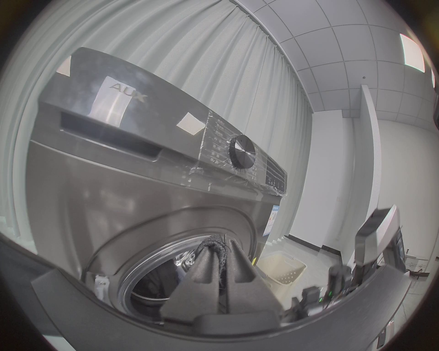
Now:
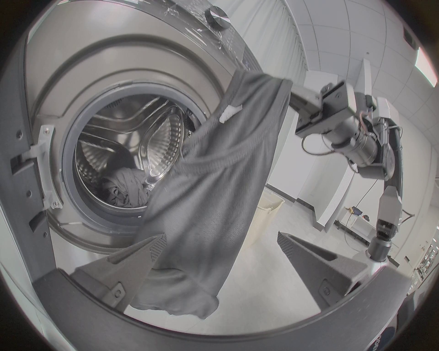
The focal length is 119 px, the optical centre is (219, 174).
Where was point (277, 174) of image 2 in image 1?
[299, 223]
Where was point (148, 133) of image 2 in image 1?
hidden
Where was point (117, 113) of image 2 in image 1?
hidden
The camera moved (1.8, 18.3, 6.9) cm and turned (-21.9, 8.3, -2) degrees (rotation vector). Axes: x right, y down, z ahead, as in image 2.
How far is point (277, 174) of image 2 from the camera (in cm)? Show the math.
Match in image 1: (299, 223)
Lens distortion: too large to triangulate
Depth by eye ≈ 238.4 cm
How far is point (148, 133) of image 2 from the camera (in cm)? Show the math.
Match in image 1: hidden, so can't triangulate
Depth by eye ≈ 41.1 cm
